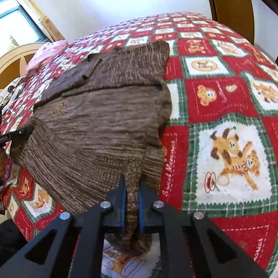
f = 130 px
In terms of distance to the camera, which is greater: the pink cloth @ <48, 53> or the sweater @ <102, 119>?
The pink cloth, I'd say.

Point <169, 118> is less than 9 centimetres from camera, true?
No

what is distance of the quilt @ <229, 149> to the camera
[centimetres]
I'd say 10.3 centimetres.

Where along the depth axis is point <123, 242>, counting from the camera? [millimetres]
Its depth is about 79 millimetres.

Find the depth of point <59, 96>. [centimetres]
Around 29.8 centimetres.

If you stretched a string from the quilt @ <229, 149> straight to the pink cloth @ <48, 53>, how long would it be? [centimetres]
I get 164.3 centimetres.

